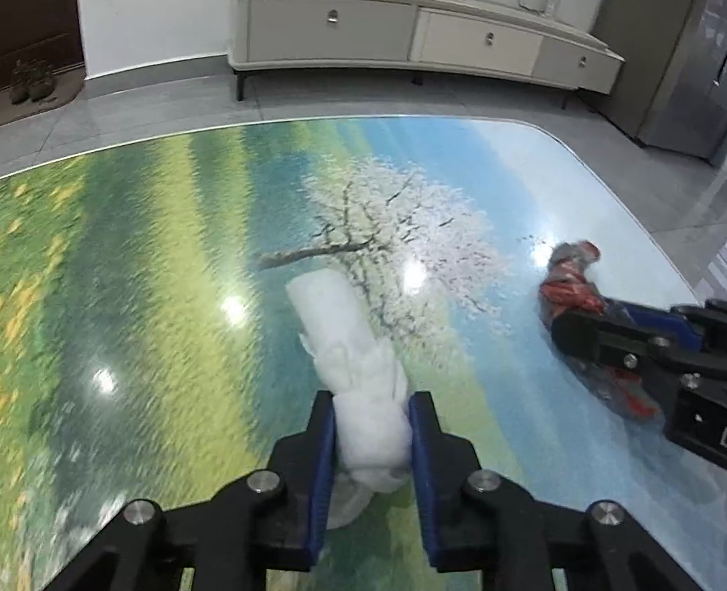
Estimate how far from the lens the spot at (46, 280) is. Roughly is fine.
=> Approximately 154 mm.
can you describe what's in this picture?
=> a black and blue gripper holds a bunched-up white item over a glossy table printed with a tree and field scene, while another gripper on the right holds a clear and red crumpled item, with a low cabinet in the background.
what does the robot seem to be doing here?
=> picking up or handling an item
Work out how far the white crumpled tissue at (351, 341) is from the camera's viewpoint. Roughly is fine.
=> Approximately 126 mm.
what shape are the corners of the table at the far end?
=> the far right corner is rounded, and the far left one is out of view.
